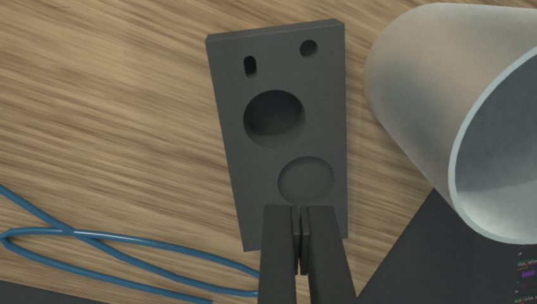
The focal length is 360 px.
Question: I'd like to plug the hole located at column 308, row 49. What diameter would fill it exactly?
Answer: About 0.9 centimeters.

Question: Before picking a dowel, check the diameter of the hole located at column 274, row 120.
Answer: About 3.4 centimeters.

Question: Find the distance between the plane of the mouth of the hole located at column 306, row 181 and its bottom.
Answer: About 0.4 centimeters.

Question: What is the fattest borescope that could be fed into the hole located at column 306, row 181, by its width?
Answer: About 3.4 centimeters.

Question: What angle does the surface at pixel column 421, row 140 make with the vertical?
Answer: About 1 degree.

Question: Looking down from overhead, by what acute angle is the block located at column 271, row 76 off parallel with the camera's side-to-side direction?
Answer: About 84 degrees.

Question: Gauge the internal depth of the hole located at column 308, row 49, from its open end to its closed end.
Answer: About 0.6 centimeters.

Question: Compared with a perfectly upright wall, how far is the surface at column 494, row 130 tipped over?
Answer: About 2 degrees.

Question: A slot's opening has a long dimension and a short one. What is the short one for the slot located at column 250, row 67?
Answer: About 0.6 centimeters.

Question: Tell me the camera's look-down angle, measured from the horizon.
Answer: About 63 degrees.

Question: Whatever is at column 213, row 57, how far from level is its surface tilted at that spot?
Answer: About 0 degrees.

